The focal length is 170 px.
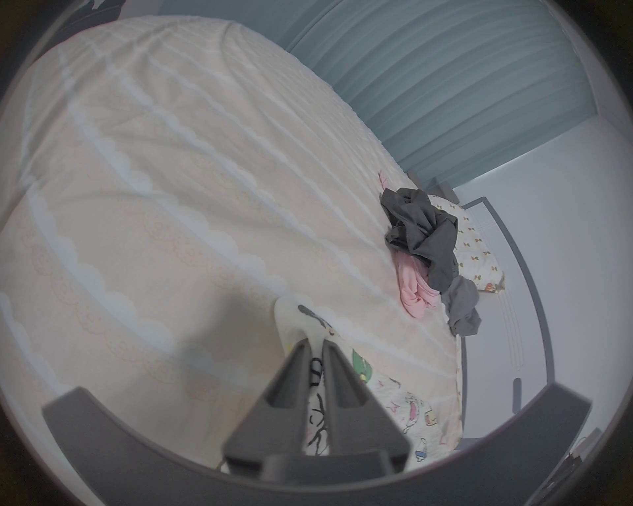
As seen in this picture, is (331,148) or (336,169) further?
(331,148)

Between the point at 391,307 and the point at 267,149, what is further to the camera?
the point at 391,307

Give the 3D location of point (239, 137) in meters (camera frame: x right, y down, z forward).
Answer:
(-0.093, -0.141, 0.172)

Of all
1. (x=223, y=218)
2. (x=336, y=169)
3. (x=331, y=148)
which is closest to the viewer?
(x=223, y=218)

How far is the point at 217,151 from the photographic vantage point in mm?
146

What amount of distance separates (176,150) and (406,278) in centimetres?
38.5

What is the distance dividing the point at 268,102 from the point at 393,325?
44.7 cm

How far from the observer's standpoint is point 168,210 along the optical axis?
101mm

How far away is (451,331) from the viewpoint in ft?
1.862

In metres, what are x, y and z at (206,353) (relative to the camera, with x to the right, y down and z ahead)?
(-0.069, 0.064, 0.087)

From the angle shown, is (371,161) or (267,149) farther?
(371,161)

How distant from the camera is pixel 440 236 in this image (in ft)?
1.005

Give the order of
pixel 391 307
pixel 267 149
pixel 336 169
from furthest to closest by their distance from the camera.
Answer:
pixel 336 169 → pixel 391 307 → pixel 267 149

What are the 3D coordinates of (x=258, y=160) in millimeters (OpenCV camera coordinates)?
(-67, -109, 180)

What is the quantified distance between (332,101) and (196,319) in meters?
0.821

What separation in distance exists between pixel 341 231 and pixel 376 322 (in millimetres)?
136

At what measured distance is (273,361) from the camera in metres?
0.114

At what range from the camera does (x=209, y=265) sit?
0.111 m

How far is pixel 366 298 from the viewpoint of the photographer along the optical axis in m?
0.223

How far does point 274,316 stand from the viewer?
129 millimetres

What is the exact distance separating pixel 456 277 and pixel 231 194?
0.819 metres

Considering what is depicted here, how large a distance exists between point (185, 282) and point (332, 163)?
0.305 m

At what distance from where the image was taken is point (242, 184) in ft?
0.507
